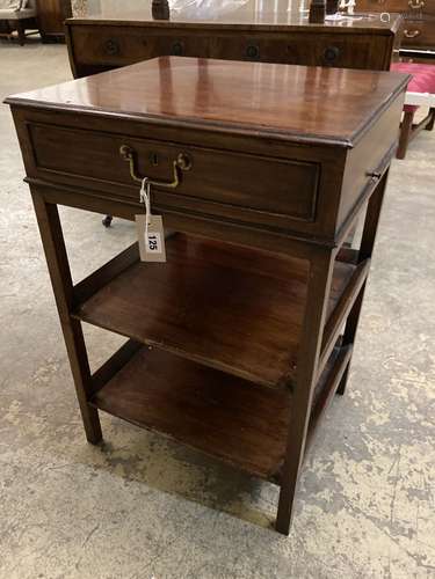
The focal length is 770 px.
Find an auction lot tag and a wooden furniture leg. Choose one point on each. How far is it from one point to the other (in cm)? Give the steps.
Auction lot tag: pixel (151, 237), depth: about 119.0 cm
Wooden furniture leg: pixel (304, 382), depth: about 119.4 cm
Offset in the image plane: about 32.6 cm
Depth offset = 119.4 - 119.0 = 0.4 cm
Total distance = sqrt(offset in the image plane^2 + depth offset^2) = sqrt(32.6^2 + 0.4^2) = 32.6 cm
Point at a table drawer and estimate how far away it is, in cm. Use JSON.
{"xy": [196, 184], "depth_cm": 110.2}
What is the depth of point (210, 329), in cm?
133.6
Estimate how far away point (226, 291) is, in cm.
144.7
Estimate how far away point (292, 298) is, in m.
1.421
